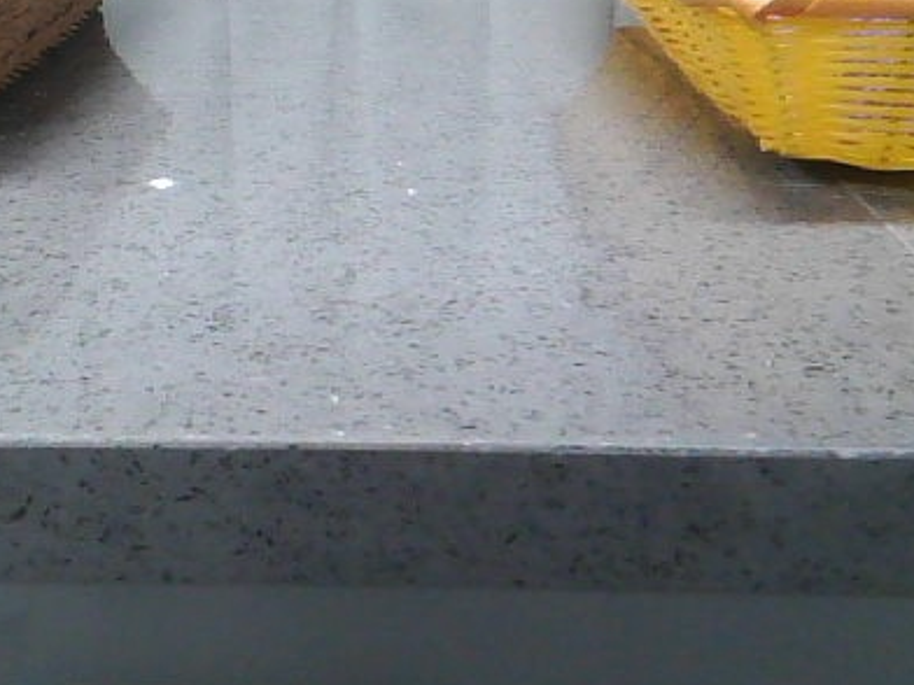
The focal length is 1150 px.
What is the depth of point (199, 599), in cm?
29.1
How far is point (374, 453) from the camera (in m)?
0.252
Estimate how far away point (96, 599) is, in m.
0.292
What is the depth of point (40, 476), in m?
0.254
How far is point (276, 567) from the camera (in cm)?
26.3
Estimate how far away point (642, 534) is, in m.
0.257
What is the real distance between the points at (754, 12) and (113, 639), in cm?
24.4
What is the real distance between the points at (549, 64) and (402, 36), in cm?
11.3
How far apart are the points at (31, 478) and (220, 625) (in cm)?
7.0
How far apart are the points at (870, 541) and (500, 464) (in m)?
0.086
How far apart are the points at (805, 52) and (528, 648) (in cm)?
19.0
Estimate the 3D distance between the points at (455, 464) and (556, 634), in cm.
7.2
